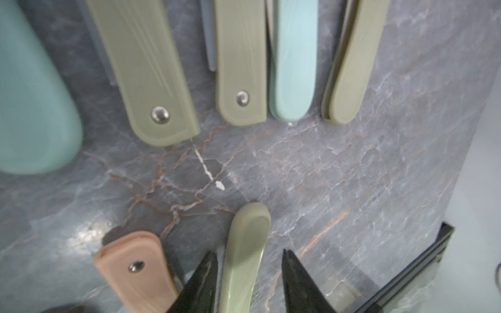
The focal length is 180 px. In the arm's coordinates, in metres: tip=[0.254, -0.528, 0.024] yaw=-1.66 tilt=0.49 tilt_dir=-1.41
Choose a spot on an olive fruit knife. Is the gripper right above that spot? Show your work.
Olive fruit knife: pixel (244, 238)
Spot straight below the gripper: (245, 251)
Gap right in the picture ≈ -0.001 m
Gap up in the picture ≈ 0.010 m
Picture right, in the arm's axes = (cos(yaw), sin(yaw)) = (cos(-1.66), sin(-1.66)) = (-0.089, -0.996)
Picture up, in the arm's axes = (-sin(yaw), cos(yaw)) = (0.996, -0.089)
Move = gap right · picture right + gap up · picture up = -0.001 · (-0.089, -0.996) + 0.010 · (0.996, -0.089) = (0.010, 0.000) m
New position = tip + move = (0.254, -0.528) + (0.010, 0.000) = (0.264, -0.528) m
Length of the move = √(0.010² + 0.000²) = 0.010 m
Lined up (within 0.02 m)? 0.010 < 0.02, so yes
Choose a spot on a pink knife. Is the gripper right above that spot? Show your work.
Pink knife: pixel (135, 271)
Spot straight below the gripper: (245, 251)
Gap right in the picture ≈ -0.051 m
Gap up in the picture ≈ 0.012 m (as if seen from straight overhead; perspective puts the point's pixel below the landing spot)
Picture right, in the arm's axes = (cos(yaw), sin(yaw)) = (cos(-1.66), sin(-1.66)) = (-0.089, -0.996)
Picture up, in the arm's axes = (-sin(yaw), cos(yaw)) = (0.996, -0.089)
Move = gap right · picture right + gap up · picture up = -0.051 · (-0.089, -0.996) + 0.012 · (0.996, -0.089) = (0.016, 0.050) m
New position = tip + move = (0.254, -0.528) + (0.016, 0.050) = (0.270, -0.478) m
Length of the move = √(0.016² + 0.050²) = 0.052 m
Lined up (within 0.02 m)? 0.052 ≥ 0.02, so no
